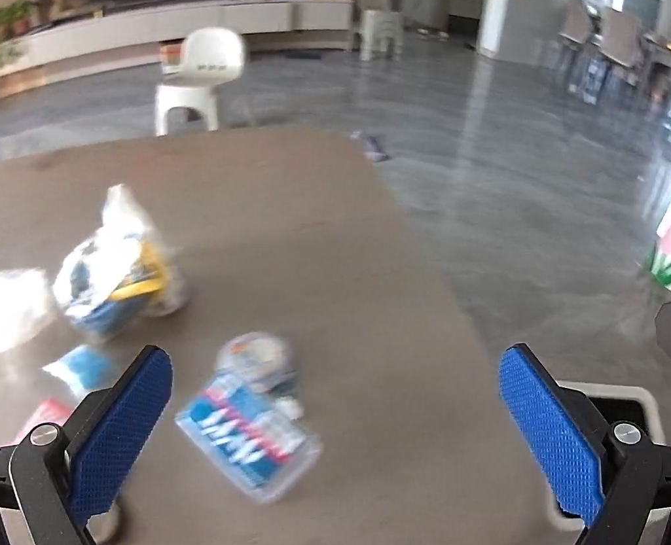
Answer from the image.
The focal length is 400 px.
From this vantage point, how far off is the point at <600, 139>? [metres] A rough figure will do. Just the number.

2.0

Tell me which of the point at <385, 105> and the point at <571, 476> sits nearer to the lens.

point at <571, 476>

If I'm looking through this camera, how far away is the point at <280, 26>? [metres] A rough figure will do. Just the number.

2.3

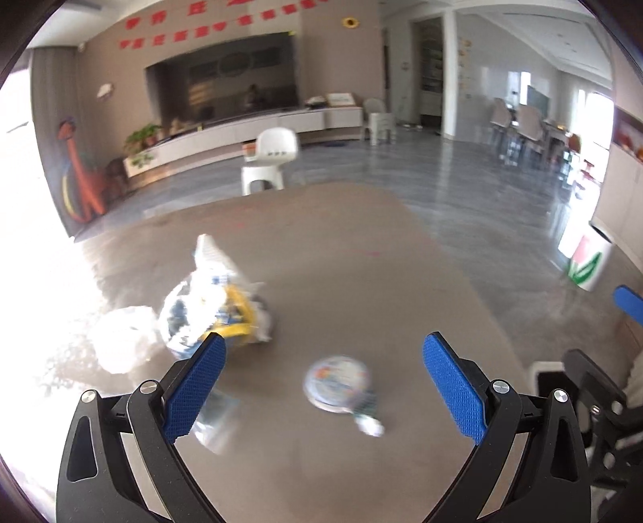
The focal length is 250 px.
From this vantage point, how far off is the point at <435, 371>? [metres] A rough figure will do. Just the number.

0.1

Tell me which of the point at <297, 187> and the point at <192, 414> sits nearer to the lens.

point at <192, 414>

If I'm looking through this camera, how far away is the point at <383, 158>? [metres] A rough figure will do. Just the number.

2.1

